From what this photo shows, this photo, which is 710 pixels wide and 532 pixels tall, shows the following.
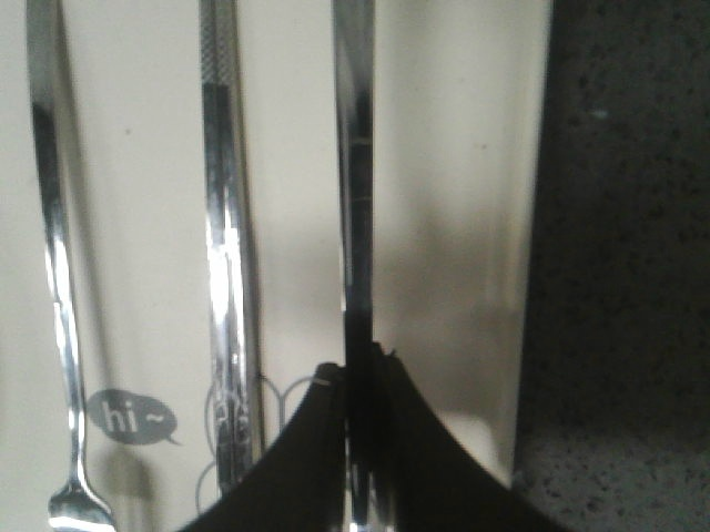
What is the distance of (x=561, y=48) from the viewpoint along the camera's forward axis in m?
0.118

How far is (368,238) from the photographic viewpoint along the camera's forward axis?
0.110 m

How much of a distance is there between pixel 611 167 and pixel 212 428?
0.128m

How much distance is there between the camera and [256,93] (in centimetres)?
13.7

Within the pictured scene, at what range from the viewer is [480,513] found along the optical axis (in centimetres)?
6.3

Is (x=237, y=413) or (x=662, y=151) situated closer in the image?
(x=662, y=151)

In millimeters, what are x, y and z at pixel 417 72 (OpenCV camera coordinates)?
(15, -41, 126)

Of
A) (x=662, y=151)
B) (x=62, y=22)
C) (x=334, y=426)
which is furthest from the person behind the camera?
(x=62, y=22)

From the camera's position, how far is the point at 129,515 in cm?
17.8

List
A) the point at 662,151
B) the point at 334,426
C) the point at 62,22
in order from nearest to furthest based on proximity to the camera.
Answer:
the point at 334,426 < the point at 662,151 < the point at 62,22

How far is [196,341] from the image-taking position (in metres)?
0.158

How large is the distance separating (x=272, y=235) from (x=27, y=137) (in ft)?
0.260

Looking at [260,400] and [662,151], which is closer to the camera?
[662,151]

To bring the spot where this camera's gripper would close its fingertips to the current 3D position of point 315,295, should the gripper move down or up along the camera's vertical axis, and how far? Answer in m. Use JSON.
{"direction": "up", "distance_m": 0.021}

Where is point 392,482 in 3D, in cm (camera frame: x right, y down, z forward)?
(0.6, 3.5, 8.3)

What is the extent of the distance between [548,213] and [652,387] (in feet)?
0.154

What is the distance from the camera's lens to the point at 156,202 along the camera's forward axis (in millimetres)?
151

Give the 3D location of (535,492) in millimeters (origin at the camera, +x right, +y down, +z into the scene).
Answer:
(47, 61, 140)

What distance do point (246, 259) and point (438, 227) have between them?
0.053 metres

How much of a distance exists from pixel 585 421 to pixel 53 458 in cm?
16.5

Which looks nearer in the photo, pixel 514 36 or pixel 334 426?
pixel 334 426

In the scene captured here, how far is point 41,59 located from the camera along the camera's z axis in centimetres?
15.1

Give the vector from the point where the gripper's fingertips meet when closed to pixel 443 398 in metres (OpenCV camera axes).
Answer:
(0.020, 0.005, 0.023)

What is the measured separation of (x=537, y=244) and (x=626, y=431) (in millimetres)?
50

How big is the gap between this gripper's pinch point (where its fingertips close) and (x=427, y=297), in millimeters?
32

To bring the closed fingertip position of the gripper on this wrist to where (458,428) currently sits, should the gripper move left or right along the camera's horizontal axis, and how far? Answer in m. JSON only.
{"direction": "right", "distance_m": 0.024}

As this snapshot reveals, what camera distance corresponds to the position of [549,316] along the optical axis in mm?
130
